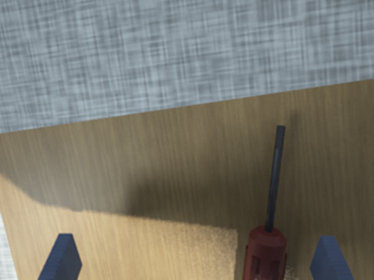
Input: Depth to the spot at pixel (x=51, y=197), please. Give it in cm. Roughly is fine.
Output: 16 cm.
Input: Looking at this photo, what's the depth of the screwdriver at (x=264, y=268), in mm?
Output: 136 mm.
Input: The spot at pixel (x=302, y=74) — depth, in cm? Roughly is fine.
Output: 14 cm.
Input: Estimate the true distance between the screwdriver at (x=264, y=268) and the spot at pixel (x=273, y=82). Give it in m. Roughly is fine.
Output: 0.08 m.
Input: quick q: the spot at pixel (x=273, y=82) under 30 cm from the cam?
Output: Yes.
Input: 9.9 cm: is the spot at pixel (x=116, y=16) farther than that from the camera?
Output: Yes.
